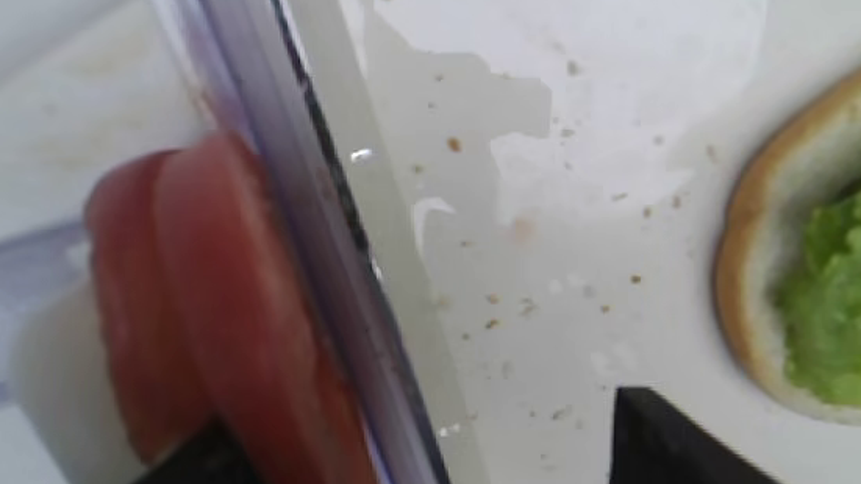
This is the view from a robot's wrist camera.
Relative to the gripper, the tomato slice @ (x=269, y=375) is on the left.
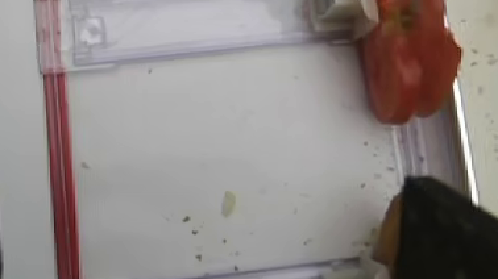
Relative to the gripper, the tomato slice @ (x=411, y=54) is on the right.
